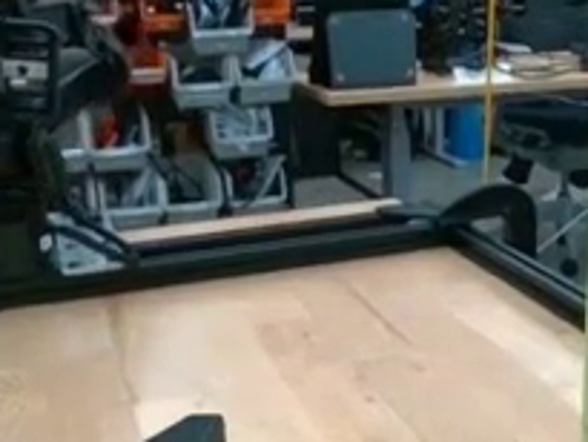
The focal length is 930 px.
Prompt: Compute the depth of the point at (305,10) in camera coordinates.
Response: 243.8cm

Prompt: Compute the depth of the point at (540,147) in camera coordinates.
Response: 257.4cm

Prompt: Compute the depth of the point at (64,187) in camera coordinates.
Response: 76.0cm

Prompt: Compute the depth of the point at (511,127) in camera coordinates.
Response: 262.1cm

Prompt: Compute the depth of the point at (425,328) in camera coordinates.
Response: 64.9cm

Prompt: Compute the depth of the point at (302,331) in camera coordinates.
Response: 65.6cm

